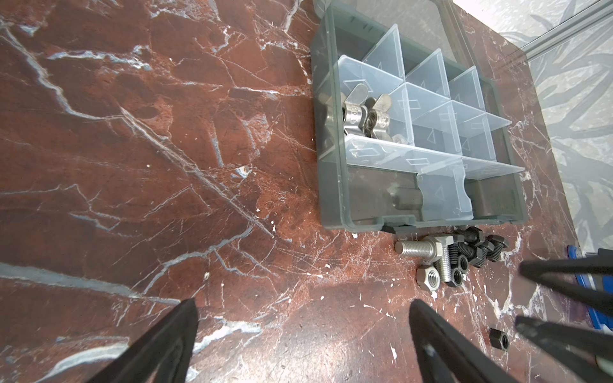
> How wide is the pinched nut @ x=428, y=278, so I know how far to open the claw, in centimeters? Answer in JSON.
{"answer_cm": 2.8}
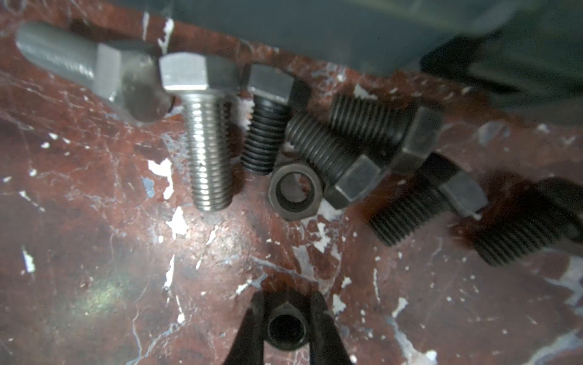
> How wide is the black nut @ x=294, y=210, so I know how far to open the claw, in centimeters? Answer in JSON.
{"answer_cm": 2.0}
